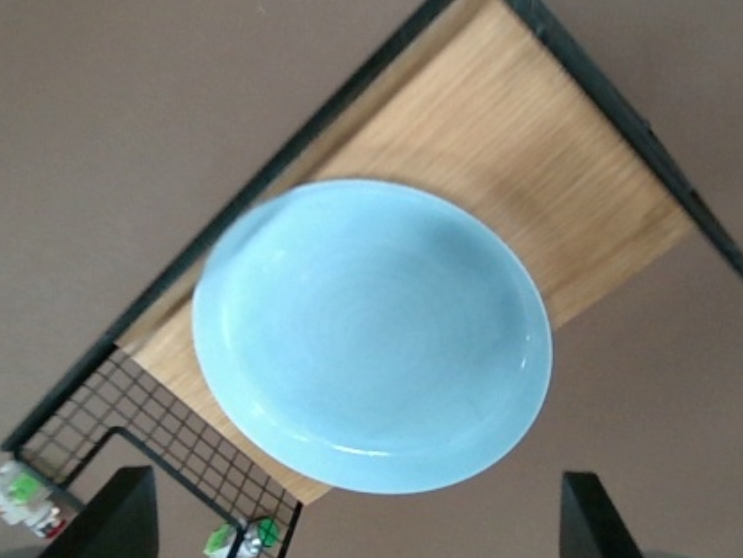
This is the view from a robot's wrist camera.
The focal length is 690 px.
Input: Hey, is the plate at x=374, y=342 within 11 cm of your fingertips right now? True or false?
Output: False
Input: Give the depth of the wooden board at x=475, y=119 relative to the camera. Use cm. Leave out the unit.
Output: 31.2
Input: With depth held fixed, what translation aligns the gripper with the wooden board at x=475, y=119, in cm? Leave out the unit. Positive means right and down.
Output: (+4.1, -9.6)
